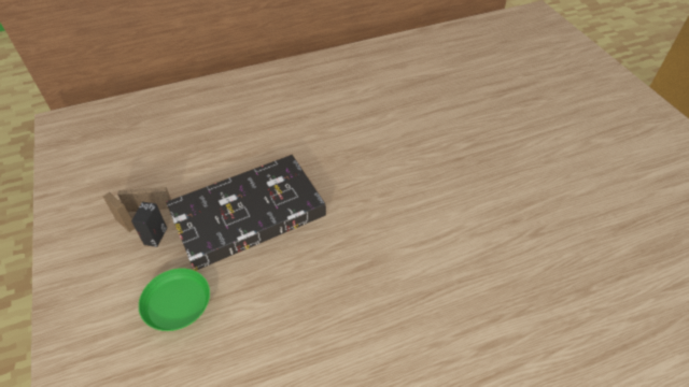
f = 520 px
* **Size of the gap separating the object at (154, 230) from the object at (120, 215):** 2.5 centimetres
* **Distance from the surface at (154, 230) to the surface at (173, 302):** 11.2 centimetres
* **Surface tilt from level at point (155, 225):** 90 degrees
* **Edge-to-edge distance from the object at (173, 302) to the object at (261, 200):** 0.6 centimetres
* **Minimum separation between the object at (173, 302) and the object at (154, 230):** 5.8 centimetres
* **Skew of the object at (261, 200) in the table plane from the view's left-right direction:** 28 degrees
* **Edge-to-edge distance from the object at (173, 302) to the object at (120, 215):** 10.7 centimetres
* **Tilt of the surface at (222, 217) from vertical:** 90 degrees
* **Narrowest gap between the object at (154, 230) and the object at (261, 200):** 1.2 centimetres
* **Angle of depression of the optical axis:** 49 degrees
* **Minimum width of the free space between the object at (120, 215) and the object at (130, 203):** 0.8 centimetres
